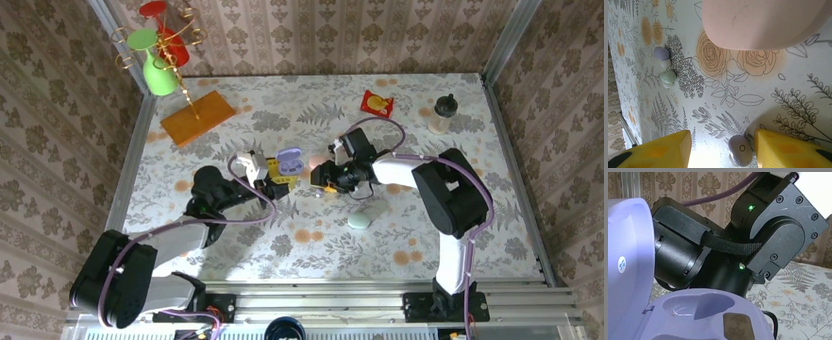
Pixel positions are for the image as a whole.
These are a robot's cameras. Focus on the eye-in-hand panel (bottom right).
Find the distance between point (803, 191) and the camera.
About 231 mm from the camera.
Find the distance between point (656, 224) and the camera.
About 224 mm from the camera.
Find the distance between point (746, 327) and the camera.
About 78 mm from the camera.
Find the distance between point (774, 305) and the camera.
About 512 mm from the camera.
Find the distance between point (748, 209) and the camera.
About 250 mm from the camera.
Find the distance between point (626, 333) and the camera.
About 74 mm from the camera.
